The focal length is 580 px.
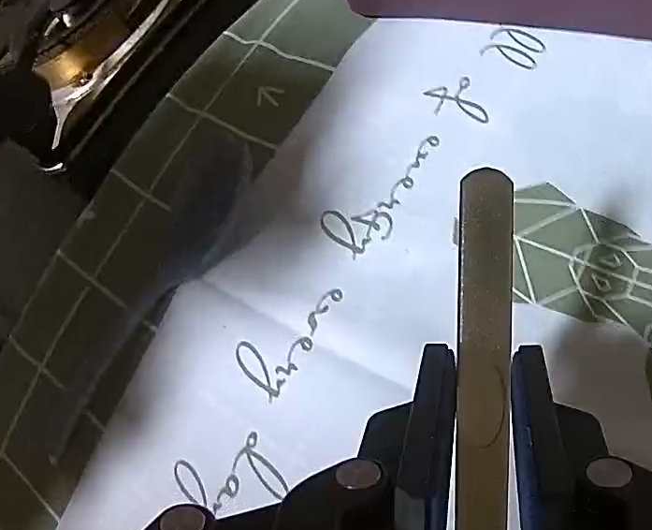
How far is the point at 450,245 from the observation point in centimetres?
19.8

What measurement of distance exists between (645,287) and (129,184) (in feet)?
0.747

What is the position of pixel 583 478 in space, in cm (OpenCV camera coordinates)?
(3.3, 3.0, 6.8)

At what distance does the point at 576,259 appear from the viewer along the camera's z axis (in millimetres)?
178

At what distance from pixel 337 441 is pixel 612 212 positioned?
4.80 inches

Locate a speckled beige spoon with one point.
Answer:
[483,374]

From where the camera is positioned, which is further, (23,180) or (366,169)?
(23,180)

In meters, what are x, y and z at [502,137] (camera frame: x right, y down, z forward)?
(0.067, -0.049, 0.210)

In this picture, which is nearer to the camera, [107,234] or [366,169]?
[366,169]

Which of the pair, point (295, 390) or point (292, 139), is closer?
point (295, 390)

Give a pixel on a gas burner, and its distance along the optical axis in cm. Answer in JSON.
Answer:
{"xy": [85, 18], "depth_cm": 31.2}

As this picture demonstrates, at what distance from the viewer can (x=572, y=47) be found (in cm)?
21.7

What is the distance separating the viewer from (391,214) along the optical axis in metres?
0.213

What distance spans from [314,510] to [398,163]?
0.170 metres

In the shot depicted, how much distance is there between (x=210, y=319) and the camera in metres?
0.222

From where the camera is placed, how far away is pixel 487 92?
22.3 cm

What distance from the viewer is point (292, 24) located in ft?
0.913

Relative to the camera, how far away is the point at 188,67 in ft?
0.971
